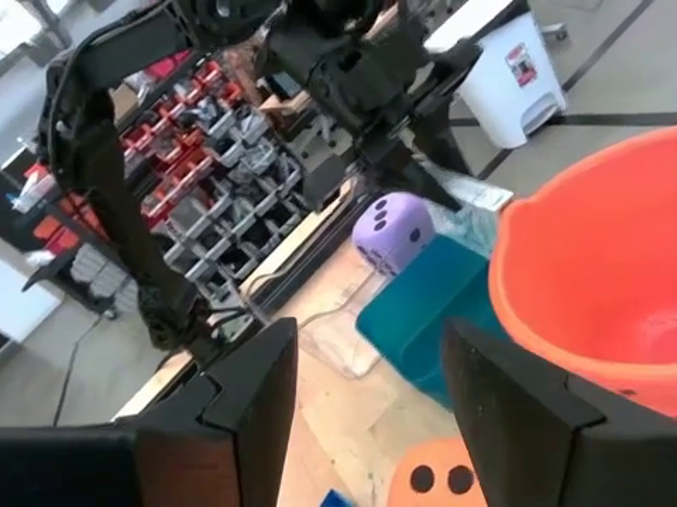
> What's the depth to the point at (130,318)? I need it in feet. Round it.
13 ft.
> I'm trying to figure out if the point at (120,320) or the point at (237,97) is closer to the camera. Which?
The point at (237,97).
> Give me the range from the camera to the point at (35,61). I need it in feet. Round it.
13 ft.
